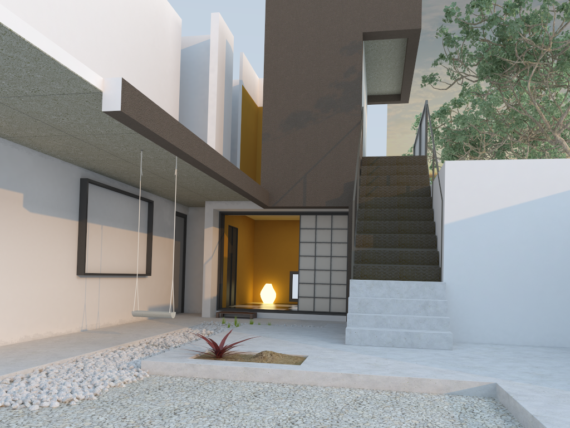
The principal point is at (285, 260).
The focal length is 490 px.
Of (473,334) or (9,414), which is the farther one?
(473,334)

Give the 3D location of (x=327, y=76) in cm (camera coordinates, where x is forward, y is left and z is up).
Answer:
(862, -75, 322)

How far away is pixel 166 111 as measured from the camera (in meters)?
9.08

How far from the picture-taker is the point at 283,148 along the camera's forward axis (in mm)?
8730

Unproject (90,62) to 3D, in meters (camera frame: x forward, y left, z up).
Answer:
(6.68, 2.65, 2.69)

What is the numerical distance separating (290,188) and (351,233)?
135 cm

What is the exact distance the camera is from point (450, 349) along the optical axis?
210 inches

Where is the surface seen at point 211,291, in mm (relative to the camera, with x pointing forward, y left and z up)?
(9270, 1381, -588)

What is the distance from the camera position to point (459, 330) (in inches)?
238

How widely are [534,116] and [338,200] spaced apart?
155 inches

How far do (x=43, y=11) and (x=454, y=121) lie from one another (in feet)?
24.6

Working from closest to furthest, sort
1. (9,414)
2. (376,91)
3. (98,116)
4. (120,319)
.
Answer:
(9,414) < (98,116) < (120,319) < (376,91)

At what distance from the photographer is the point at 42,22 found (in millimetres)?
5722

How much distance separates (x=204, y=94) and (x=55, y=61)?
7353 mm

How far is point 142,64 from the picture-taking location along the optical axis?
26.7ft

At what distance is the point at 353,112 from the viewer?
27.9 ft

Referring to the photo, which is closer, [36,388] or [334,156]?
[36,388]

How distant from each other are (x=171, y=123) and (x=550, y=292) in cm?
472

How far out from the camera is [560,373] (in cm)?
415

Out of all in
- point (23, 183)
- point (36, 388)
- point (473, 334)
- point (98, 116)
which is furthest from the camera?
point (473, 334)

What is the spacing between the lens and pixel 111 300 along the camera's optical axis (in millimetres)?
7332

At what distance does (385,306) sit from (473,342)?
120 cm
